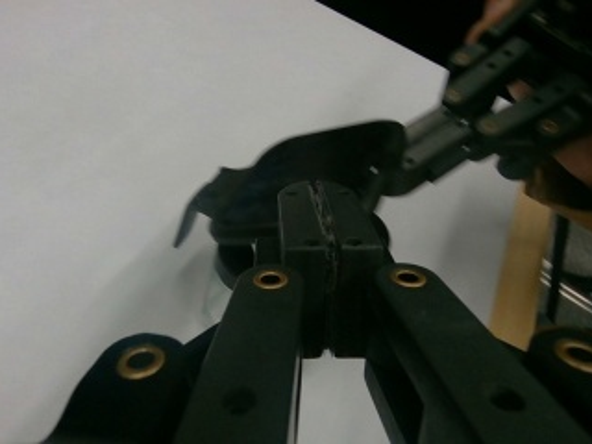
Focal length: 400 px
In terms of distance from the camera, does the spot at pixel column 406, row 206 exceed the spot at pixel column 315, row 98? (yes/no)
Answer: No
Give the pixel coordinates of the raised lid. If it isn't there, say 'missing'.
Answer: column 309, row 161
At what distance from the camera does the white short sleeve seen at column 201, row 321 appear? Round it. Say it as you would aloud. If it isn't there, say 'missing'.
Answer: missing
